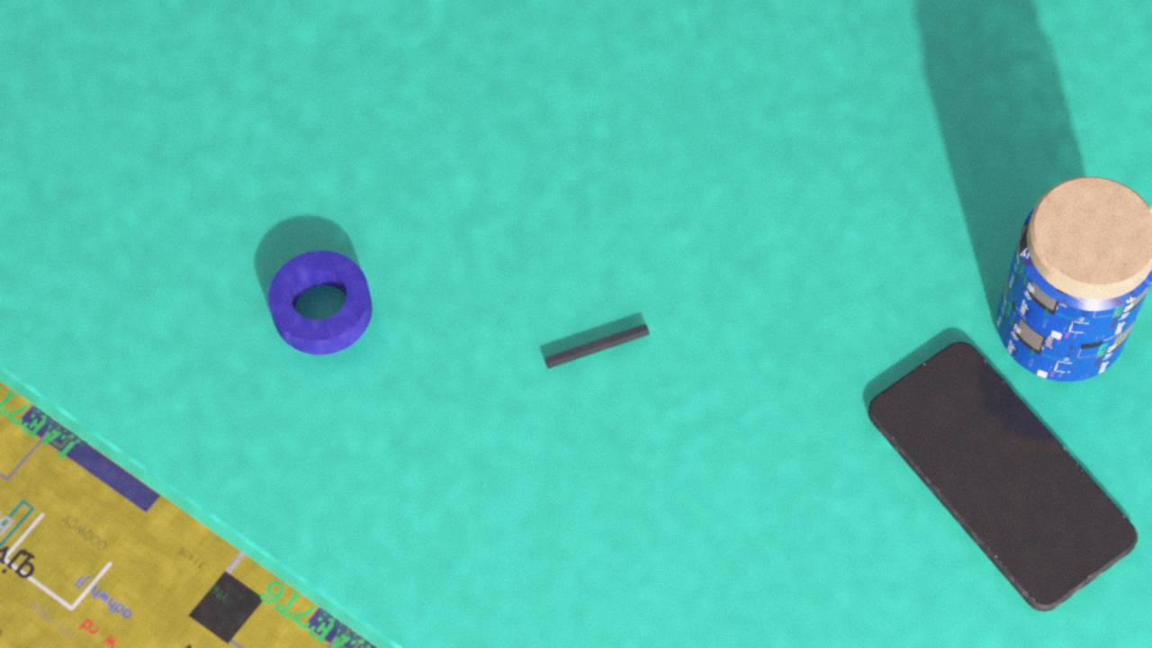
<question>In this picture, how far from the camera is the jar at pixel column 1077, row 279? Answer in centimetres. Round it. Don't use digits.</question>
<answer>One hundred twenty-six centimetres</answer>
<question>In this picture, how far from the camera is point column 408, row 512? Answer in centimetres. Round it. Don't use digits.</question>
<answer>One hundred thirty-three centimetres</answer>
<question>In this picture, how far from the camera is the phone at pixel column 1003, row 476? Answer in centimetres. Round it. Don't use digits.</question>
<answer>One hundred thirty-three centimetres</answer>
